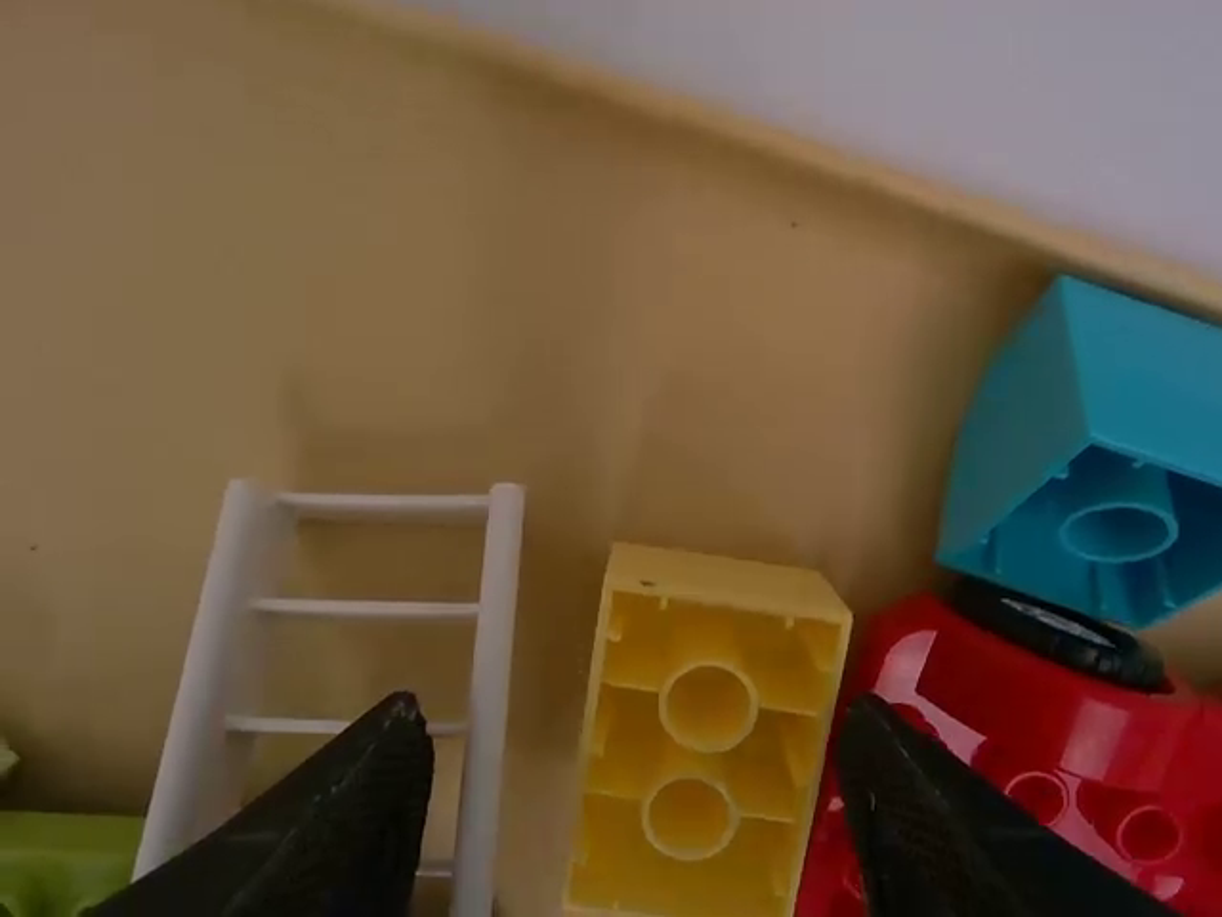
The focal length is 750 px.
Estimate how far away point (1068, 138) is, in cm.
10.6
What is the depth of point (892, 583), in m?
0.12
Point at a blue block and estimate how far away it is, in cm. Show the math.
Position in the image: (1083, 497)
Edge pixels: (1059, 602), (1158, 305)
Size in the image = √((1158 - 1059)² + (602 - 305)²) = 313 px
Actual size ≈ 4.3 cm
Depth = focal length × actual size / size in the image = 750 × 4.3 / 313 = 10.3 cm
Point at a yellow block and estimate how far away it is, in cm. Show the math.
Position in the image: (718, 650)
Edge pixels: (585, 724), (821, 758)
Size in the image = √((821 - 585)² + (758 - 724)²) = 238 px
Actual size ≈ 3.1 cm
Depth = focal length × actual size / size in the image = 750 × 3.1 / 238 = 9.8 cm
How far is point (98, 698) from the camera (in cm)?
12.9
